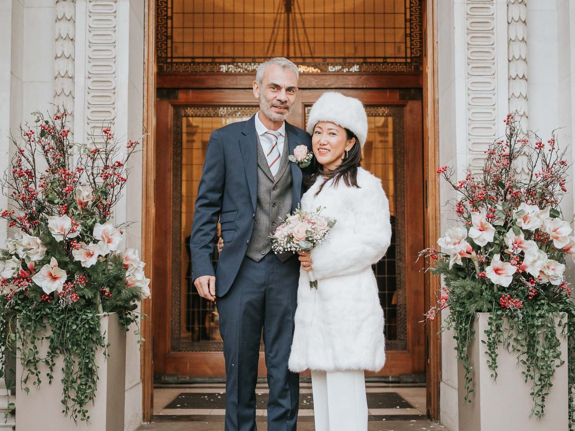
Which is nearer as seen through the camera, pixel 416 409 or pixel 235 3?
pixel 416 409

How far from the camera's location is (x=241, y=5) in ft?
21.5

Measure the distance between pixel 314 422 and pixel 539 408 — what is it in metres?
1.48

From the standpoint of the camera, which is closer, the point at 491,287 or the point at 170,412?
the point at 491,287

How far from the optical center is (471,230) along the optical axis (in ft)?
11.0

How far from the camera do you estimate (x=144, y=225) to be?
14.1ft

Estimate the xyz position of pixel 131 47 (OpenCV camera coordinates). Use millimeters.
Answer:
(-1021, -1098, 4172)

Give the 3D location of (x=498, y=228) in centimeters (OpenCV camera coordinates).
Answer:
(115, 7, 340)

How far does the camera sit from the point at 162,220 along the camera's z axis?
20.6 ft

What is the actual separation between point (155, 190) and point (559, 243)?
9.67 ft

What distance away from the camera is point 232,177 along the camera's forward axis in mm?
3307

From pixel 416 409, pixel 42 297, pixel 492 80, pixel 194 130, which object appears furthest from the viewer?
pixel 194 130

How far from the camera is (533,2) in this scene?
4.15 metres

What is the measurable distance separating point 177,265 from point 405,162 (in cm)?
254

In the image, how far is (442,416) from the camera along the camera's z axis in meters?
4.15

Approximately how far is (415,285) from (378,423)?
217 centimetres

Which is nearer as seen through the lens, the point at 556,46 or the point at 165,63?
the point at 556,46

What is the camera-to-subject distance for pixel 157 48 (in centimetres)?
616

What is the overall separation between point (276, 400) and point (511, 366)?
1.29m

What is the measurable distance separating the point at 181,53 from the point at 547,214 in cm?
429

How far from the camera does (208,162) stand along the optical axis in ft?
10.9

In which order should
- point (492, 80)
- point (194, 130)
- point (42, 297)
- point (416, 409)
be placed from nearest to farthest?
point (42, 297), point (492, 80), point (416, 409), point (194, 130)

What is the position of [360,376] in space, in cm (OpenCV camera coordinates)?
(36, 81, 310)
